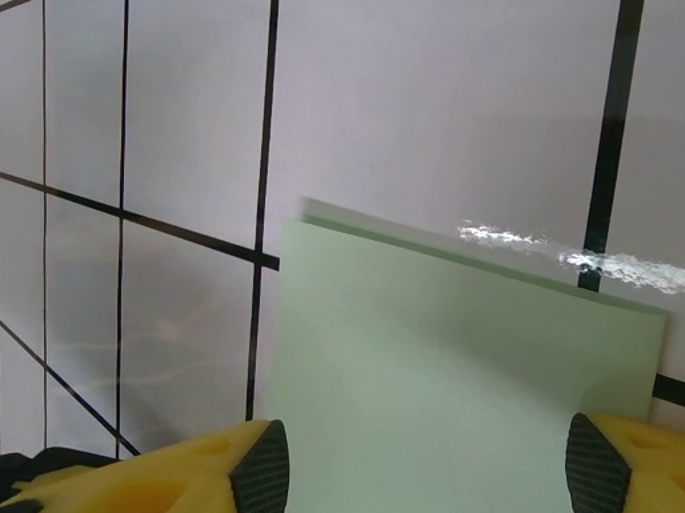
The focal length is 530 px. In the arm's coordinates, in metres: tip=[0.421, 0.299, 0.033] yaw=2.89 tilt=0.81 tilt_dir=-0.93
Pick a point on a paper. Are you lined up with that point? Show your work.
Paper: pixel (444, 379)
Spot straight below the gripper: (488, 417)
Offset right in the image ≈ -0.011 m
Offset up in the image ≈ 0.006 m
Image right, in the arm's axes = (cos(yaw), sin(yaw)) = (cos(2.89), sin(2.89)) = (-0.969, 0.249)
Image up, in the arm's axes = (-sin(yaw), cos(yaw)) = (-0.249, -0.969)
Move = offset right × image right + offset up × image up = -0.011 × (-0.969, 0.249) + 0.006 × (-0.249, -0.969) = (0.009, -0.009) m
Goal = tip + move = (0.421, 0.299) + (0.009, -0.009) = (0.430, 0.290) m
Length of the move = √(0.009² + (-0.009)²) = 0.013 m
Lined up (within 0.02 m)? 0.013 < 0.02, so yes
